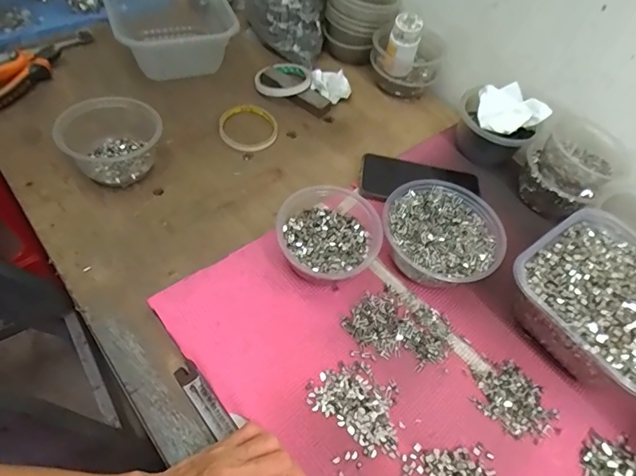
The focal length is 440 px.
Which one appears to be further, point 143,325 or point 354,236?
point 354,236

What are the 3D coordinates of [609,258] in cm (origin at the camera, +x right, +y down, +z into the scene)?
(30.4, 2.2, 45.7)

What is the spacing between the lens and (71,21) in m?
0.688

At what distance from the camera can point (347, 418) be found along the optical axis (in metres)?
0.408

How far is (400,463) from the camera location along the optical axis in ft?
1.287

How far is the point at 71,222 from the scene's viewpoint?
1.642 ft

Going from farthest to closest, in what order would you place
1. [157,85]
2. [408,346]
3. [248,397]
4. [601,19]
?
[157,85] → [601,19] → [408,346] → [248,397]

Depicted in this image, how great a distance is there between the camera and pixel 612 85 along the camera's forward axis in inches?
21.32

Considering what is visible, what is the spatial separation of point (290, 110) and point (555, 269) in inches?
16.25

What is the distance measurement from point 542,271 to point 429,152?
0.259 metres

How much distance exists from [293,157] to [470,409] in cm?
37.4

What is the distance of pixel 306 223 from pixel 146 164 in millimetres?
225

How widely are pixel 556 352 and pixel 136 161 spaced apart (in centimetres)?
51.9

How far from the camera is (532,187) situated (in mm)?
569

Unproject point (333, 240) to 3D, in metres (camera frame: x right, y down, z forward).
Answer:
(0.018, 0.003, 0.492)

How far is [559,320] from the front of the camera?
0.414 metres

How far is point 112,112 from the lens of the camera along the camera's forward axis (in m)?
0.534

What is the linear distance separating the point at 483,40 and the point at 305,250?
1.370ft

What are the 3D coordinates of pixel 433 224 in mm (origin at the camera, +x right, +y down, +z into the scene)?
(134, -16, 509)

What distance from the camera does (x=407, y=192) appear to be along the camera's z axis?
0.510 meters

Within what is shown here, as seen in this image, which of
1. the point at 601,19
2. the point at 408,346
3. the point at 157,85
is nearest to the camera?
the point at 408,346

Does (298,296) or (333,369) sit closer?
(333,369)
